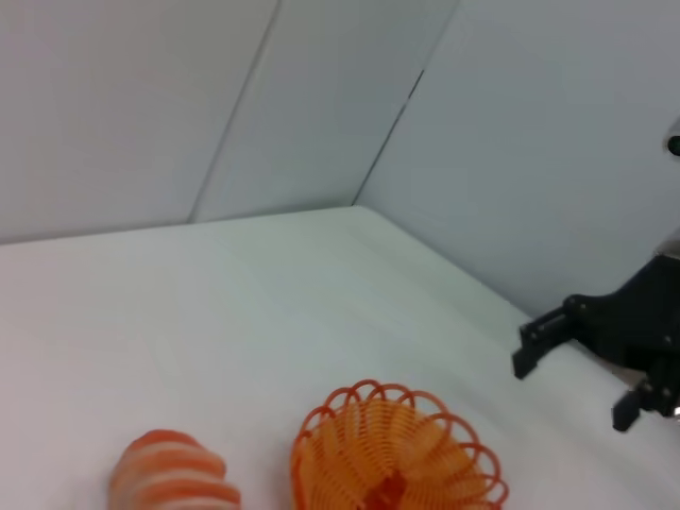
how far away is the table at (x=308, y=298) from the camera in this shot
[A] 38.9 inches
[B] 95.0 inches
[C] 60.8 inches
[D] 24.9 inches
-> [D] 24.9 inches
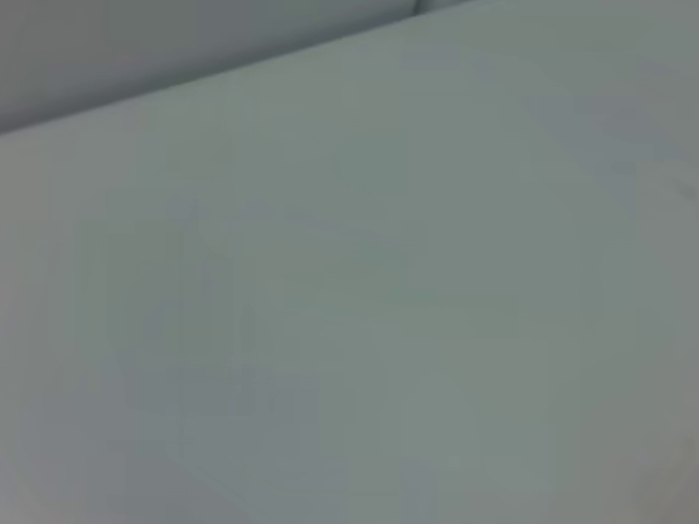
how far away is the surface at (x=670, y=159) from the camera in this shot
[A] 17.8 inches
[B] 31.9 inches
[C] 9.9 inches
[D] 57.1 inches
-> [A] 17.8 inches
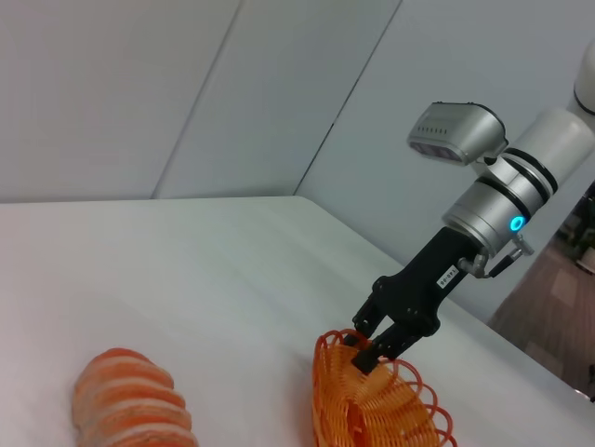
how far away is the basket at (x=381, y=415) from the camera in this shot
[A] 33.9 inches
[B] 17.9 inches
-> [B] 17.9 inches
